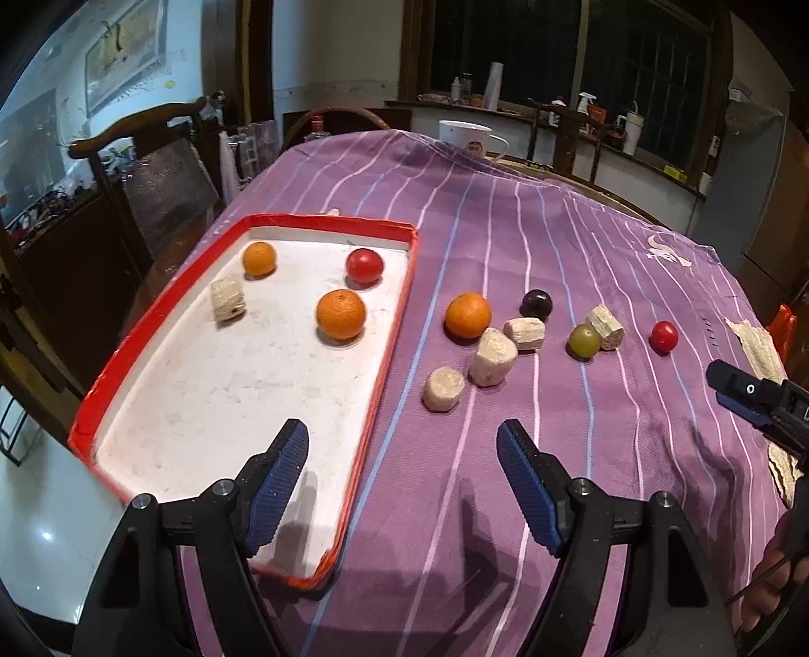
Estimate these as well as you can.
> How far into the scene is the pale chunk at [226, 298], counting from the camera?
~21.5 cm
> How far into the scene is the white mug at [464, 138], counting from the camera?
~47.2 cm
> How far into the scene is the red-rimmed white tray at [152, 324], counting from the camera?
~20.1 cm
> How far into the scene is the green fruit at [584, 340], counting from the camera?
~21.5 cm
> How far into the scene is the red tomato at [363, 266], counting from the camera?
~25.1 cm
